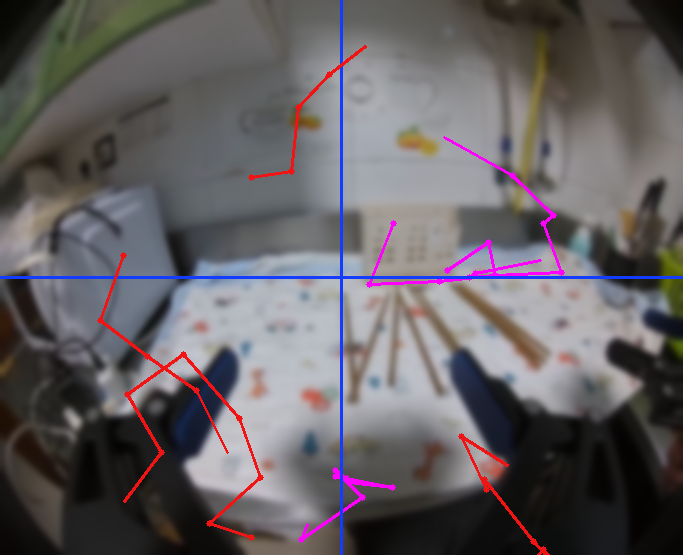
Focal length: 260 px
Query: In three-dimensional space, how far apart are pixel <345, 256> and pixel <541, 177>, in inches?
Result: Approximately 22.7 inches
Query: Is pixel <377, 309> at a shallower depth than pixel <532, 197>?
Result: Yes
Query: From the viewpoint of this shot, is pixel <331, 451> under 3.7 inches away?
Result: No
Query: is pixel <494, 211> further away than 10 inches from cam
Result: Yes
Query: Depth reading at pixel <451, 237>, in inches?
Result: Approximately 18.6 inches
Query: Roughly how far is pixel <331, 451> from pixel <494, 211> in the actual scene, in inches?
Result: Approximately 25.2 inches
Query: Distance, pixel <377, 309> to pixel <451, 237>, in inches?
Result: Approximately 7.9 inches
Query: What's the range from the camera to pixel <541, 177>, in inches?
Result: Approximately 20.6 inches
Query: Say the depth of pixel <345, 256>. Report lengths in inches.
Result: Approximately 23.2 inches
